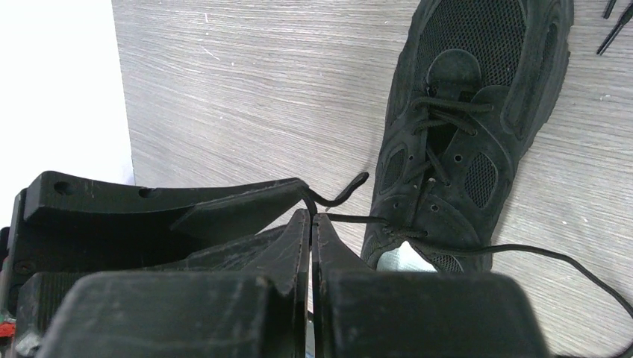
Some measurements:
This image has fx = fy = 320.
Say whether the arm needs to shift left or right to align with the shoe. Reply in plain English. With respect to the fingers, the shoe is located on the right.
Still short of the shoe after the jaws advance 10 cm straight ahead? No
